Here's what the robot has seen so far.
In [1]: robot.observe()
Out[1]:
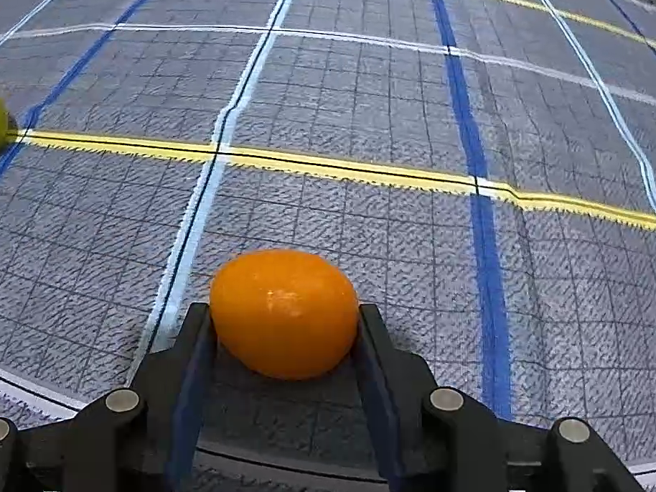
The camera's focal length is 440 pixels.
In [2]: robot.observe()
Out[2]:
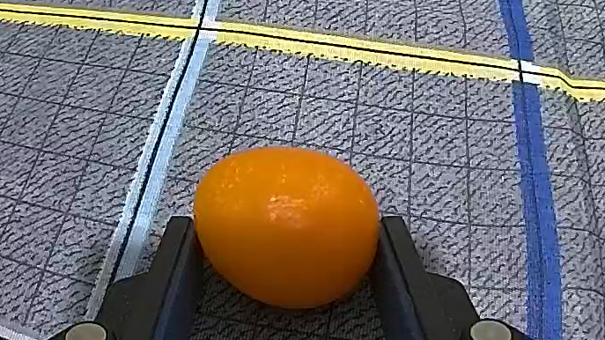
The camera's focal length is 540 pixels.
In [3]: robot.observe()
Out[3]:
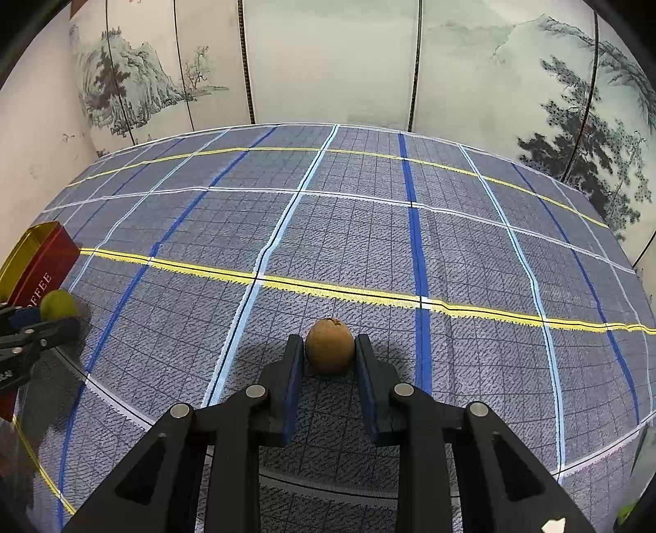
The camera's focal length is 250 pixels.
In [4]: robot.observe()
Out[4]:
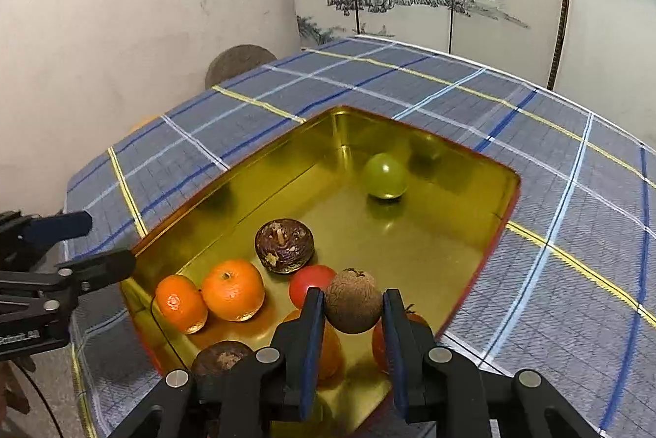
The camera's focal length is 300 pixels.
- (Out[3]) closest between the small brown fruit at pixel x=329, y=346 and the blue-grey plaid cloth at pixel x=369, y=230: The small brown fruit.
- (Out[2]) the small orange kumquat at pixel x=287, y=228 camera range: 99 millimeters.
